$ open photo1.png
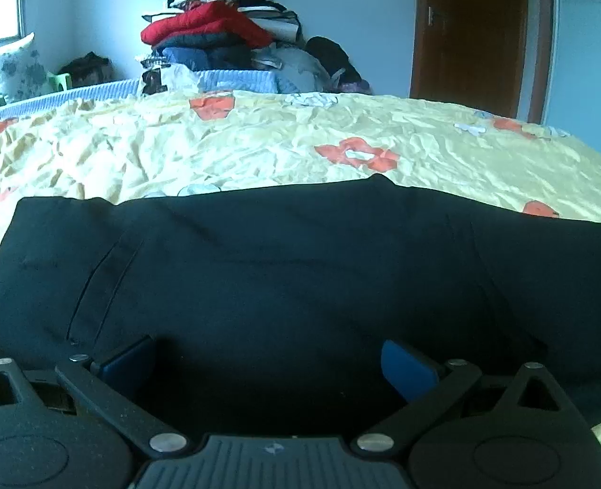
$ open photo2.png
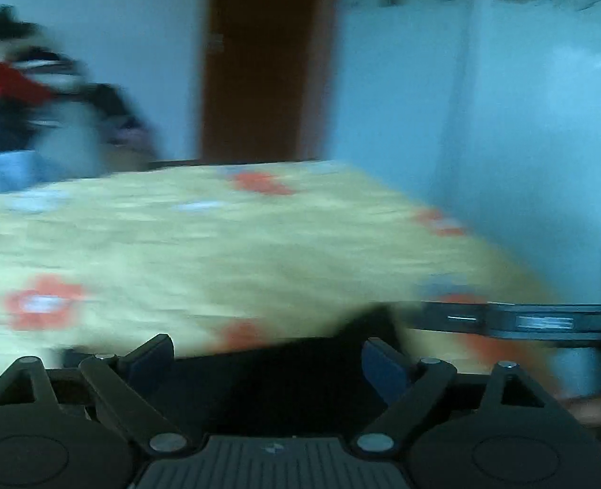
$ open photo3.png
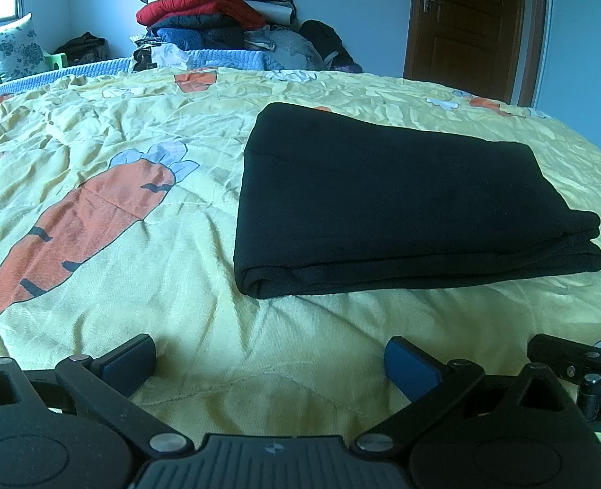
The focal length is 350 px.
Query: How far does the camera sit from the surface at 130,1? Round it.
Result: 77 inches
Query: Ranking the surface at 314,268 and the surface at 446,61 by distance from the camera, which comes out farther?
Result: The surface at 446,61
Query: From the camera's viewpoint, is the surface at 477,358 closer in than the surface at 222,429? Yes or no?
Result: No
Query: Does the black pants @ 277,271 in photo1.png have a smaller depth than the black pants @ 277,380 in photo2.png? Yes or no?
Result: Yes
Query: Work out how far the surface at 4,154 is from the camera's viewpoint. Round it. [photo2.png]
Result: 27 inches
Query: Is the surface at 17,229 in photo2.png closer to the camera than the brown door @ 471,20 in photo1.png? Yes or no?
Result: Yes
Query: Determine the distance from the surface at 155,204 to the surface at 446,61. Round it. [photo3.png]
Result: 100 inches
